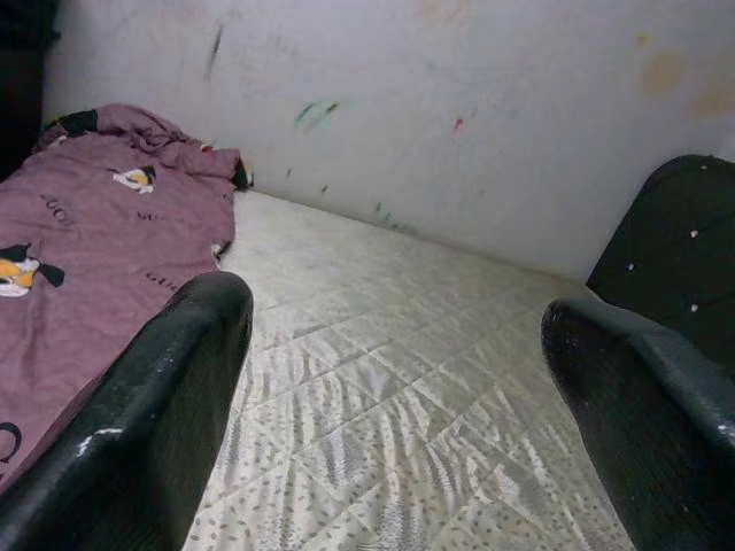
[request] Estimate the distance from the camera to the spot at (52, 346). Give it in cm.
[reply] 55.8 cm
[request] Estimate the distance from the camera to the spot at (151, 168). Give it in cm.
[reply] 106.3 cm
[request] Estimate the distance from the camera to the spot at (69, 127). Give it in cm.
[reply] 113.0 cm
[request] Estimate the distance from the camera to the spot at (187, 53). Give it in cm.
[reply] 118.8 cm
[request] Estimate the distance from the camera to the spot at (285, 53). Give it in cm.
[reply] 122.4 cm
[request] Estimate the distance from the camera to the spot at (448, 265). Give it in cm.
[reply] 135.6 cm
